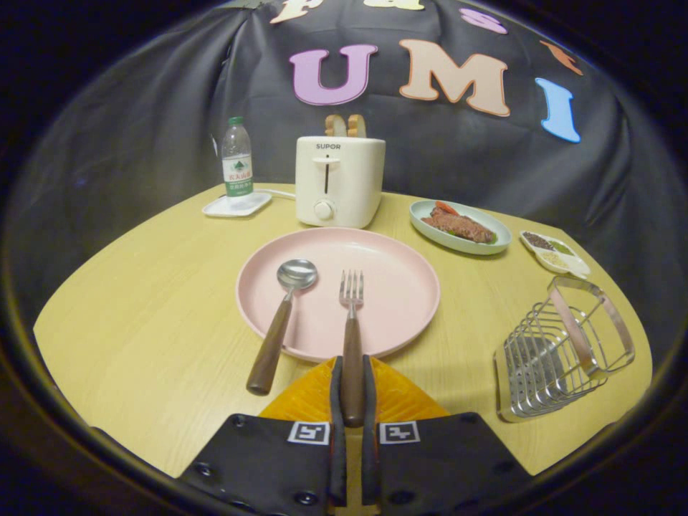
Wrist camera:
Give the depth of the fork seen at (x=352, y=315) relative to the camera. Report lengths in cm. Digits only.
19.4
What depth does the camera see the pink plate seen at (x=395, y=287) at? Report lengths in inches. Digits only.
10.0
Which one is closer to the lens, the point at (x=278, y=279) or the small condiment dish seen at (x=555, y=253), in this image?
point at (x=278, y=279)
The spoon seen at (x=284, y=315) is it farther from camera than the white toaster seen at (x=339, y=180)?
Nope.
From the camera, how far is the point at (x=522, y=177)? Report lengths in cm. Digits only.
55.3
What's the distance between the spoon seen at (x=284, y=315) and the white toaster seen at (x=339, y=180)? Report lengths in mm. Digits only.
235
